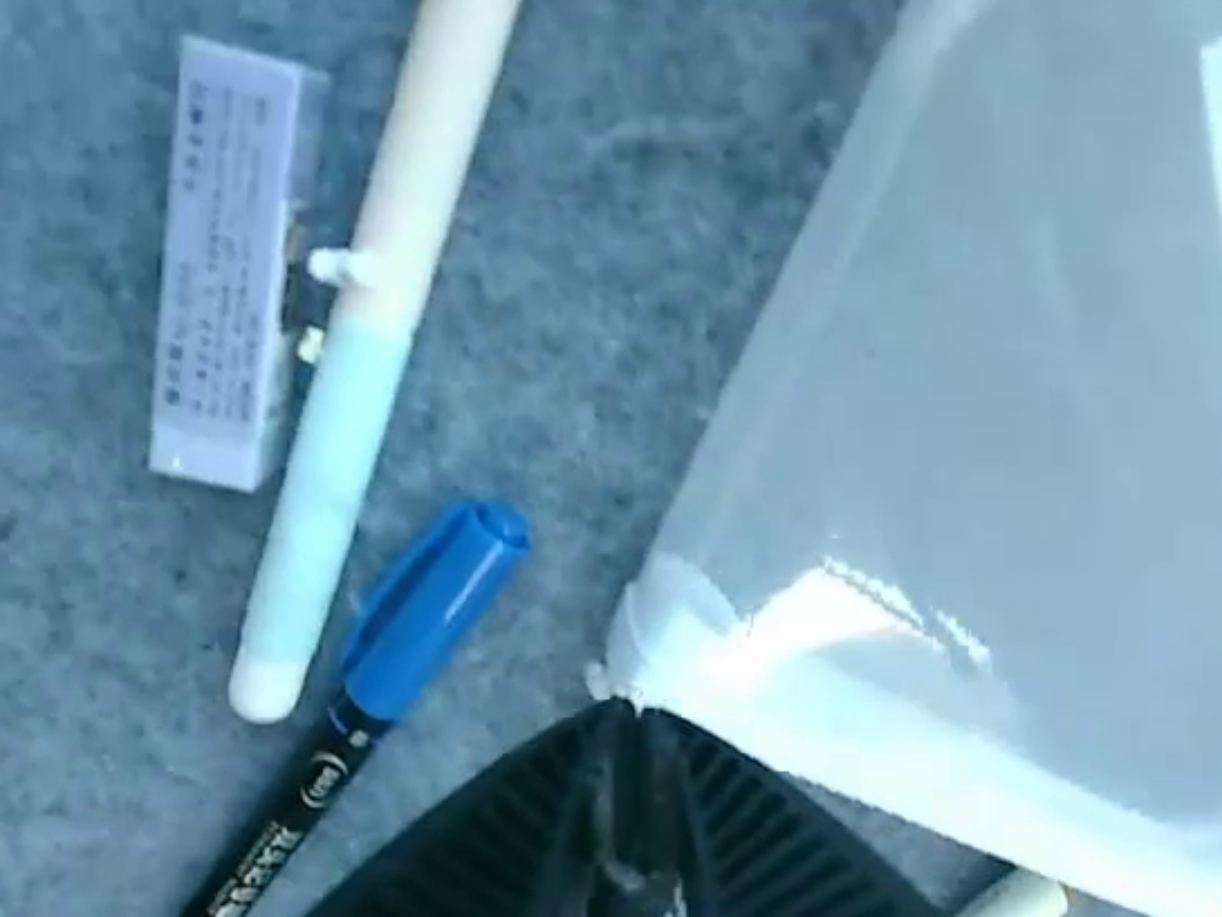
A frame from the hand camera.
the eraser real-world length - 60 mm
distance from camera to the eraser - 141 mm
